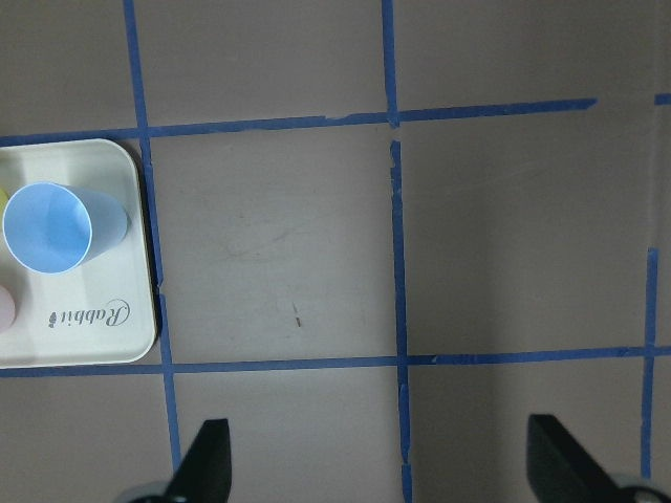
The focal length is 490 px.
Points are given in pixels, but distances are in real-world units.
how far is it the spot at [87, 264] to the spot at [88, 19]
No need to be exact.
About 23 cm, straight-line.
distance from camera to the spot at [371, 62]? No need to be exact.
Looks like 45 cm.
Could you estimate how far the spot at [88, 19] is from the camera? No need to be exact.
Approximately 45 cm.
